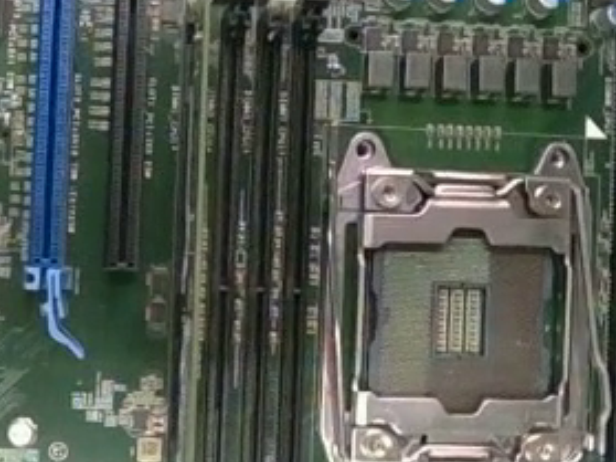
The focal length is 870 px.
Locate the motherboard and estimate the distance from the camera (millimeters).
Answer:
[9,434], 230 millimeters

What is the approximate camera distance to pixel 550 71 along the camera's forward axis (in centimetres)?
26.2

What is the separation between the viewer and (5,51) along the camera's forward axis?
9.18 inches

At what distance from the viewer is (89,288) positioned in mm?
236

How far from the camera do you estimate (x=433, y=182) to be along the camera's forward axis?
0.828 feet

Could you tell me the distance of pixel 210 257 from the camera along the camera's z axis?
0.792 feet

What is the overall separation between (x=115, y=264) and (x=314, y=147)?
0.212 ft

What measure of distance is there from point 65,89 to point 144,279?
2.23 inches

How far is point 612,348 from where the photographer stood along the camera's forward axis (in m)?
0.263

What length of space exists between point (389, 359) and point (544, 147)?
7.5 cm

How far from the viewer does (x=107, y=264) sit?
0.234m

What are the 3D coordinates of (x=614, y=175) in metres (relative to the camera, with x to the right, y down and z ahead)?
(0.086, -0.016, 0.266)

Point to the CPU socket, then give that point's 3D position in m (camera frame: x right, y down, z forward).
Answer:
(464, 301), at (0.043, 0.020, 0.254)

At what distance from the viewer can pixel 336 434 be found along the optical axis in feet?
0.810

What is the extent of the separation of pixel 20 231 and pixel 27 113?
0.033 m

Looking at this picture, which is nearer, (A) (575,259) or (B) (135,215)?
(B) (135,215)

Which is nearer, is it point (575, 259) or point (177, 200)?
point (177, 200)

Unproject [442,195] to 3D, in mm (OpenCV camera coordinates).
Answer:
(37, -10, 252)
